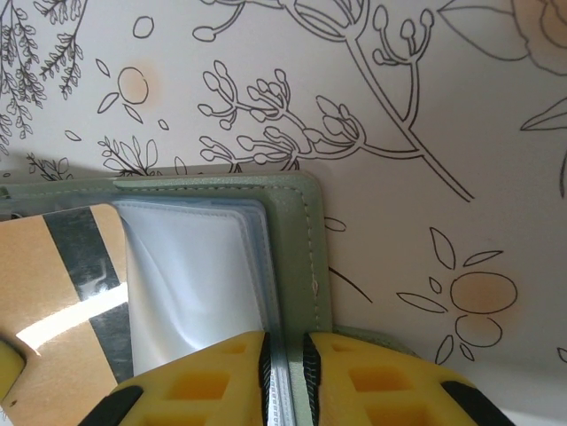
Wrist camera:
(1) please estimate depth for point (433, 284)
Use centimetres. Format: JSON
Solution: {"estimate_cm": 7.7}
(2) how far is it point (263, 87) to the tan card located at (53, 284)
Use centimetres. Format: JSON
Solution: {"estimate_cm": 9.1}
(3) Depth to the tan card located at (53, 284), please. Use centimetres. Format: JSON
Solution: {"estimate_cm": 10.8}
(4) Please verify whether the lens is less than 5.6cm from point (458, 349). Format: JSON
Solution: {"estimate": false}
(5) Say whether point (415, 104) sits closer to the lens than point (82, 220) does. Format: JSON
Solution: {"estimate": true}
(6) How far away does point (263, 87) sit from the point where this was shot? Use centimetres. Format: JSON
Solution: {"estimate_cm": 7.4}
